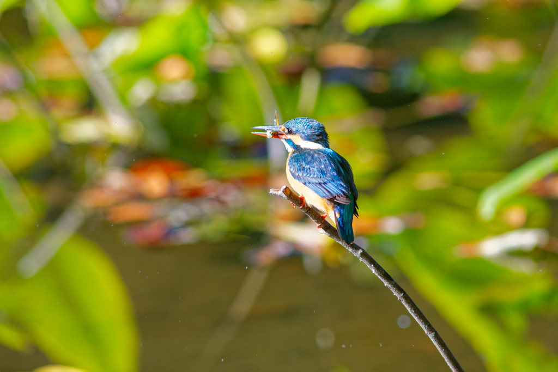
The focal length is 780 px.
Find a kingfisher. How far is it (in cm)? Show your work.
Location: (317, 171)
Edge pixels: (276, 115), (353, 241)
Size in pixels = sqrt((353 - 276)^2 + (241 - 115)^2) = 148 px
Actual size ≈ 13.0 cm
Depth = focal length * actual size / size in pixels = 780 * 13.0 / 148 = 68.5 cm
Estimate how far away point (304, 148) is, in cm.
70.3
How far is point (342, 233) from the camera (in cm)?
67.4
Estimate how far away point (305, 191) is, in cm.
68.8
